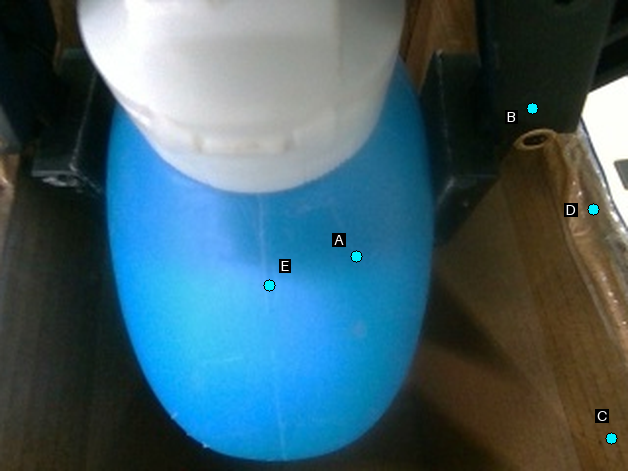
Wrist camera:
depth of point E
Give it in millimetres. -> Roughly 68 mm from the viewpoint.
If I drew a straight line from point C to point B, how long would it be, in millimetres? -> Around 52 mm, point to point.
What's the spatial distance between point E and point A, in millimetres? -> Looks like 15 mm.
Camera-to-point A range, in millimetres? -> About 70 mm from the camera.
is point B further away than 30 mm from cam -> Yes.
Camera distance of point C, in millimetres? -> Somewhere near 64 mm.
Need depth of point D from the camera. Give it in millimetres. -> Looks like 64 mm.
